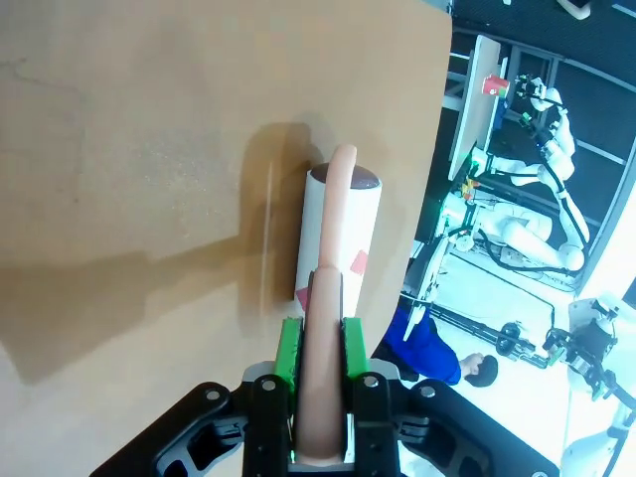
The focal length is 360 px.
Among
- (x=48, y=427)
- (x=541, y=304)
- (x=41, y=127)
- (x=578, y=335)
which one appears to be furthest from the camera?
(x=541, y=304)

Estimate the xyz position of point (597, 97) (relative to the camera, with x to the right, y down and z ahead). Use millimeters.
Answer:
(3004, -1564, 2778)

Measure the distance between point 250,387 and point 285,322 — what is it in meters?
0.04

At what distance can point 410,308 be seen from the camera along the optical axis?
1842 millimetres

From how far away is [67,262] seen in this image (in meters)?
0.09

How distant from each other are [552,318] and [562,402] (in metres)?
1.29

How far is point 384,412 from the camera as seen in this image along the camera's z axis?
0.09 meters

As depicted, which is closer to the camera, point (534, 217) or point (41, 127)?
point (41, 127)

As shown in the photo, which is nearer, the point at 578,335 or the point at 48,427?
the point at 48,427

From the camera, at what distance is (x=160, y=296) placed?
0.14 m

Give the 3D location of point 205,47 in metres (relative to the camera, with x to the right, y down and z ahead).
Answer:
(-0.040, -0.071, 0.112)

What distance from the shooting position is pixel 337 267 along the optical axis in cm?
17.8

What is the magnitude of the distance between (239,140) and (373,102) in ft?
0.49

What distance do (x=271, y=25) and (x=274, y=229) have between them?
0.11 meters

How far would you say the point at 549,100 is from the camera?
1584mm

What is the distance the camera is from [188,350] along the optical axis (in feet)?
0.54

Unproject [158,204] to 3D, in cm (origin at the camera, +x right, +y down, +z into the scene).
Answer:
(-5.8, -1.4, 12.2)

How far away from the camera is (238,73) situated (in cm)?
13.2

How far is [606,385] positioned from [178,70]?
2.069 feet

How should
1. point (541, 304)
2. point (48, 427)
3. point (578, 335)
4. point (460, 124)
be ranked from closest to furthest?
point (48, 427) < point (578, 335) < point (460, 124) < point (541, 304)

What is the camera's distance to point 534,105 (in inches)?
64.26

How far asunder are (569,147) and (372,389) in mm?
2172
